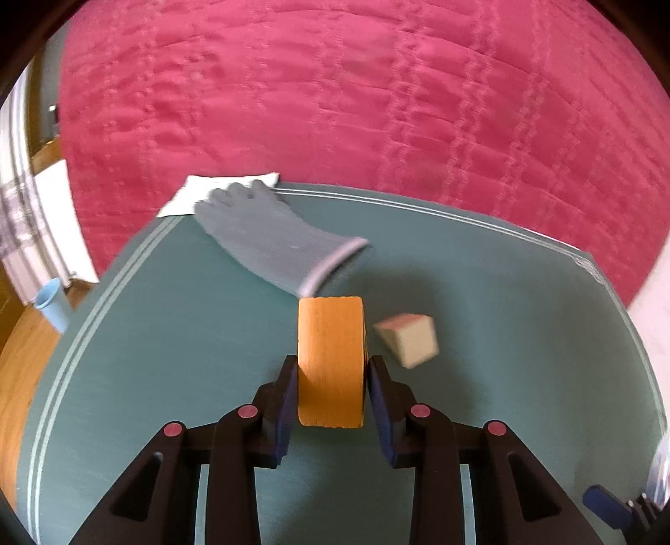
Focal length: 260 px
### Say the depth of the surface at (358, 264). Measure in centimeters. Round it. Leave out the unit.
22

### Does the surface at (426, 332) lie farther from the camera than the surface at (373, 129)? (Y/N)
N.

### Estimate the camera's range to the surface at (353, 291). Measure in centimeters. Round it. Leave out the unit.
20

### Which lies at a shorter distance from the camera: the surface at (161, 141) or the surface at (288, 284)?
surface at (288, 284)

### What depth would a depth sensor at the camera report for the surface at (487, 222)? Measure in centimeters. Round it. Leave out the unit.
33

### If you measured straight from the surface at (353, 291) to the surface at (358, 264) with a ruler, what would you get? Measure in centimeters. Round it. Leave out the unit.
3

